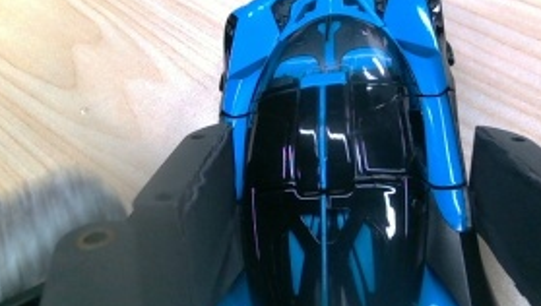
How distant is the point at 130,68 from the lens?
0.557 ft

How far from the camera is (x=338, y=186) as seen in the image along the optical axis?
0.078 m

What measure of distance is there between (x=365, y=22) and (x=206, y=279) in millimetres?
72

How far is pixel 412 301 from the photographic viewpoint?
0.235 ft

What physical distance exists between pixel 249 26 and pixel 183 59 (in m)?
0.053

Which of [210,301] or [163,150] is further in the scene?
[163,150]

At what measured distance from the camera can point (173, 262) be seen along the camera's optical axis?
0.211 ft

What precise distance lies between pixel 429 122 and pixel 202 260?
0.179 feet

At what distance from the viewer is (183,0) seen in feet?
0.588

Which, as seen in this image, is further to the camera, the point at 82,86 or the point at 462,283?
the point at 82,86

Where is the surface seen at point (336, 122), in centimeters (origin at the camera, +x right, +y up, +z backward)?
(1.3, 0.6, -8.2)

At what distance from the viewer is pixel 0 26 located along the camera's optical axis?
203 mm

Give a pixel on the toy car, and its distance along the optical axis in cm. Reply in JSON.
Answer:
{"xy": [338, 190], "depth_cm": 7.8}

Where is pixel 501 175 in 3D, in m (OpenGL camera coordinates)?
(0.045, -0.004, -0.078)

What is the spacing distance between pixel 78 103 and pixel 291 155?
0.383ft

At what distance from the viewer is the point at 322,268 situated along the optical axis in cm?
7.5

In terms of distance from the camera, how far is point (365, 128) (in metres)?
0.082
